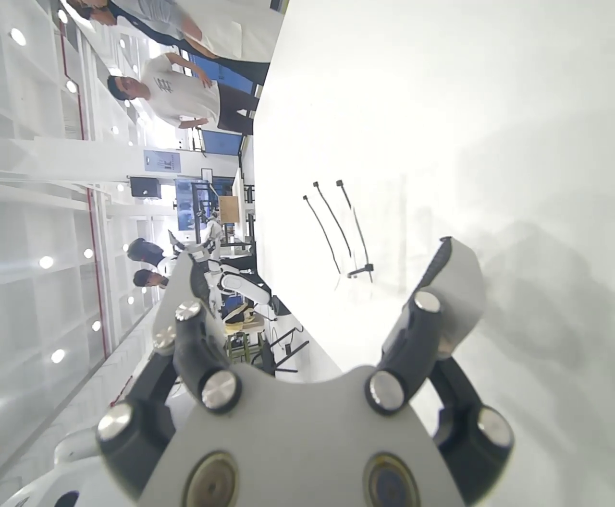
Can you tell if the surface at (111, 390) is closer to the camera than the surface at (350, 314)? (Y/N)
Answer:
N.
Work out how far the surface at (520, 36) is from the camera's viewpoint. Use centimeters. No need to be exact.
Answer:
10cm.
Tell me how far into the scene the surface at (338, 63) sits, measured from the camera. Use centimeters. No need to be exact.
Answer:
24cm.
Can you tell me which is farther away, the surface at (431, 36) or the surface at (87, 175)?
Answer:
The surface at (87, 175).
Distance, the surface at (338, 63) to the surface at (233, 45)? Use centimeters. No need to be exact.
Answer:
154cm.
How far away does the surface at (233, 45) sit from the point where this was shot? Use centimeters. No need to be exact.
Answer:
131cm.
